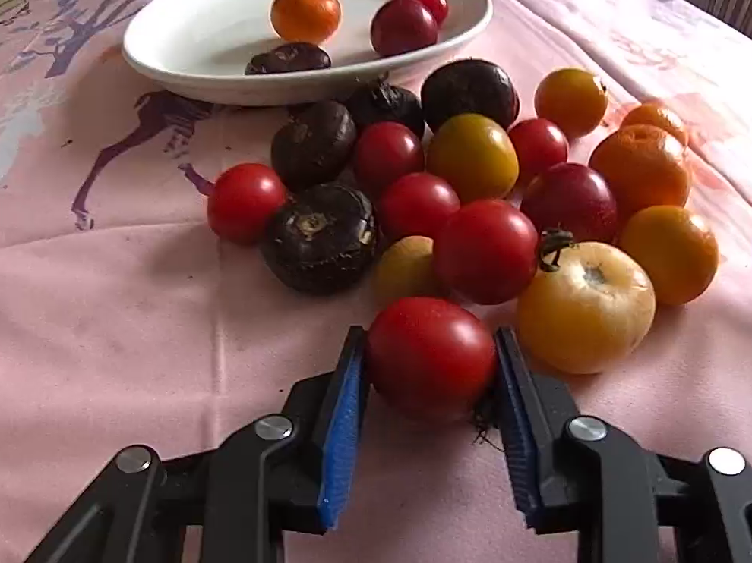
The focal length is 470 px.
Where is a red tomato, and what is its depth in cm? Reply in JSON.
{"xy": [428, 351], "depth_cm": 10.3}
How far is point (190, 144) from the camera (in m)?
0.22
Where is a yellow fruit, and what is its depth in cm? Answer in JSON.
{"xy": [471, 152], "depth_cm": 17.8}
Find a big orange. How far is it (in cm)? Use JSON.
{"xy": [673, 245], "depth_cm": 14.2}
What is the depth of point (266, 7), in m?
0.34
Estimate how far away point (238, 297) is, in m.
0.16
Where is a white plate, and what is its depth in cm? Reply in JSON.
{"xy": [197, 36], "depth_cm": 29.9}
